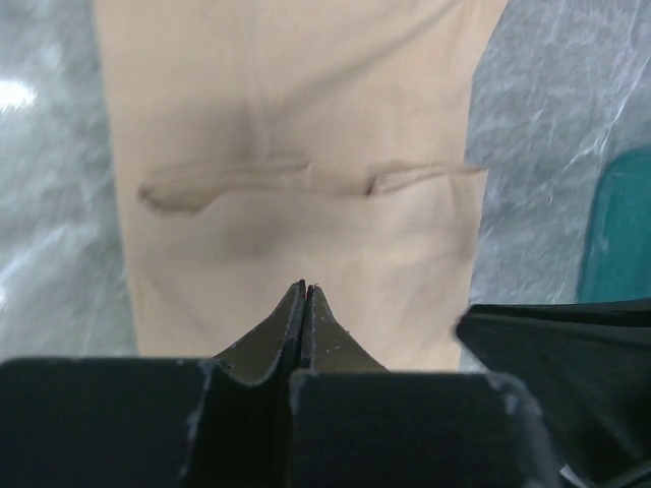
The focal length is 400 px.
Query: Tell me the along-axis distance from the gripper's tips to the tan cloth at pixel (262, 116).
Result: 0.108m
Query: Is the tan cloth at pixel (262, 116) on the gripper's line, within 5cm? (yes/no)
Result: yes
